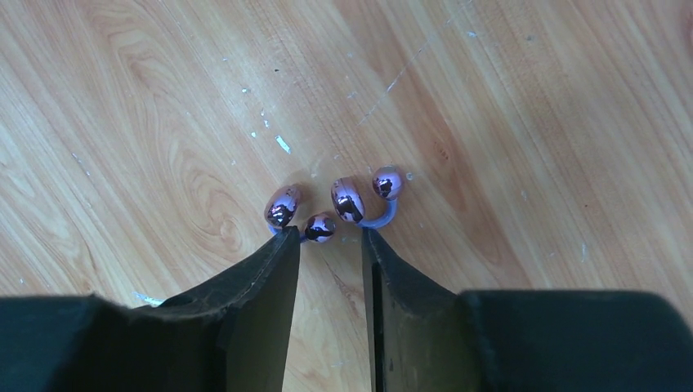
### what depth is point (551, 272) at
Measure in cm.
Roughly 14.3 centimeters from the viewpoint.

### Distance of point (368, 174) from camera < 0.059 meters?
No

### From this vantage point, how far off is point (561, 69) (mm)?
124 millimeters.

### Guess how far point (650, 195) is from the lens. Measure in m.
0.130 meters from the camera.

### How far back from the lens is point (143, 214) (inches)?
About 6.6 inches.

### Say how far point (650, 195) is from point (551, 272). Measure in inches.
roughly 1.8 inches

